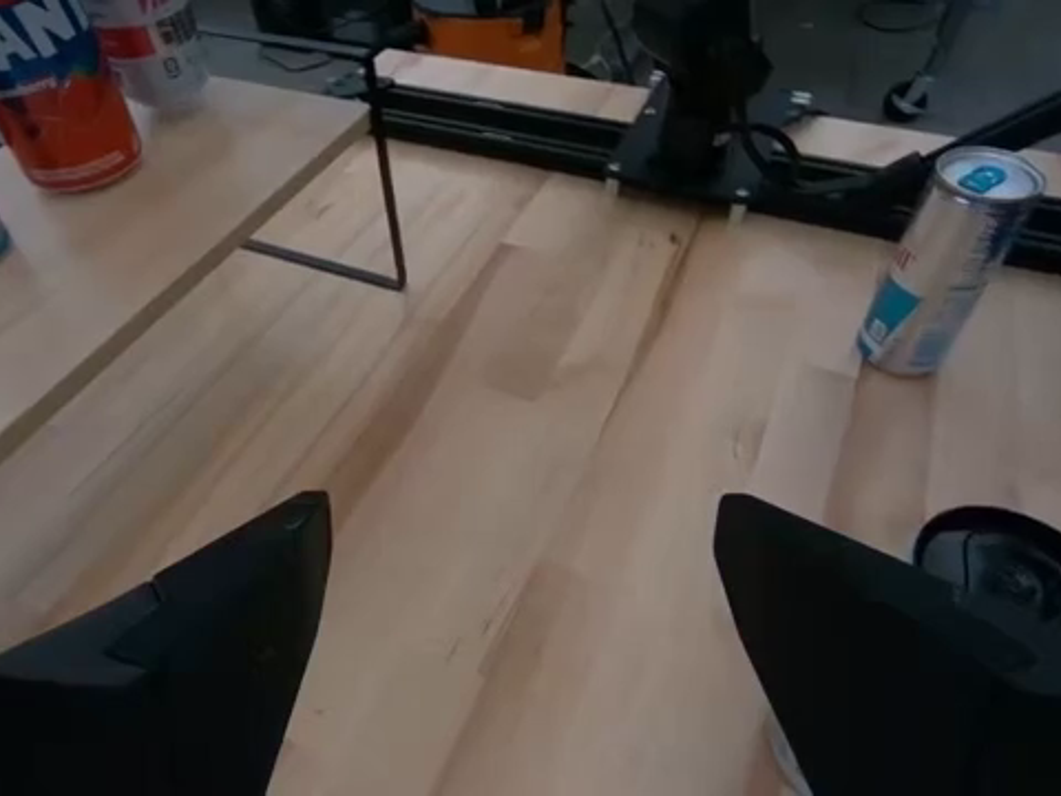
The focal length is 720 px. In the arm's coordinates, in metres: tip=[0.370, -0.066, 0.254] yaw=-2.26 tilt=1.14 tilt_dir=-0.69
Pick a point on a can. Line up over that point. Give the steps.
Can: pixel (986, 184)
Going straight down, the gripper lands: below the picture
Error right in the picture ≈ 0.268 m
Error up in the picture ≈ 0.287 m
Picture right, in the arm's axes = (cos(yaw), sin(yaw)) = (cos(-2.26), sin(-2.26)) = (-0.636, -0.772)
Picture up, in the arm's axes = (-sin(yaw), cos(yaw)) = (0.772, -0.636)
Move = error right × picture right + error up × picture up = 0.268 × (-0.636, -0.772) + 0.287 × (0.772, -0.636) = (0.051, -0.389) m
Target = tip + move = (0.370, -0.066) + (0.051, -0.389) = (0.421, -0.455) m
Length of the move = √(0.051² + (-0.389)²) = 0.392 m
Lined up to begin with (within 0.02 m)? 0.392 ≥ 0.02, so no
